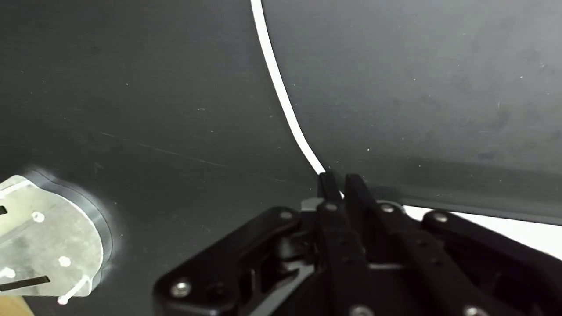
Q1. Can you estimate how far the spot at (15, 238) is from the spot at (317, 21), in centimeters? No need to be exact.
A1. 48 cm

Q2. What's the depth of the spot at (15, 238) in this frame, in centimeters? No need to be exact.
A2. 43 cm

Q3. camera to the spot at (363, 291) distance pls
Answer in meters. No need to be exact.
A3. 0.07 m

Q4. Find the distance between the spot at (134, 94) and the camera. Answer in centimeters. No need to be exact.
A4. 36 cm

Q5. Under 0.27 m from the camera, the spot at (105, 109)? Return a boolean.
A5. false

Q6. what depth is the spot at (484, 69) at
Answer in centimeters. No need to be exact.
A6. 30 cm

